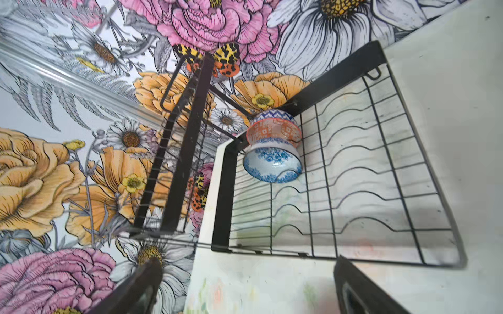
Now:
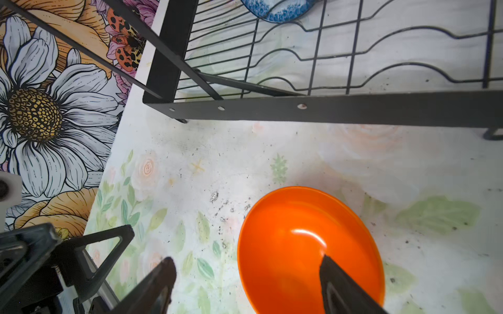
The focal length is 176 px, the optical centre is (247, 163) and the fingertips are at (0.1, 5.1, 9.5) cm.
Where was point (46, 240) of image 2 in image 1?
out of view
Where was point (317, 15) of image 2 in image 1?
[303, 181]
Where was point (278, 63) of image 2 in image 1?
[288, 213]
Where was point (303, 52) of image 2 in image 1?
[301, 206]
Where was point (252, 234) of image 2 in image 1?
out of view
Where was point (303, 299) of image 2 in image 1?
out of view
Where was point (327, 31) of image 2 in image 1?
[311, 192]
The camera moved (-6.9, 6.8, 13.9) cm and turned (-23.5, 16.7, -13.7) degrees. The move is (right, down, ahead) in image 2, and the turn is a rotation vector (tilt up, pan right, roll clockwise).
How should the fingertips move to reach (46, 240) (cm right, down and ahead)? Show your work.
In image 1: out of view, so can't triangulate
Estimated depth ≈ 11.2 cm
Right of the camera ≈ -12.8 cm
Down from the camera ≈ 4.5 cm
From the fingertips = (right, down, depth) − fingertips = (-12.8, 4.5, 11.2) − (0.1, 5.1, 9.5) = (-12.9, -0.6, 1.7) cm
Between the fingers? no
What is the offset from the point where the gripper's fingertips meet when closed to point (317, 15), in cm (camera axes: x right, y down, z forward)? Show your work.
In image 1: (303, 181)
Lens distortion: small, but non-square pixels can throw off triangulation
Estimated depth ≈ 21.5 cm
Right of the camera ≈ 8.6 cm
Down from the camera ≈ -17.0 cm
From the fingertips = (right, down, depth) − fingertips = (8.6, -17.0, 21.5) − (0.1, 5.1, 9.5) = (8.5, -22.1, 12.0) cm
Between the fingers? no
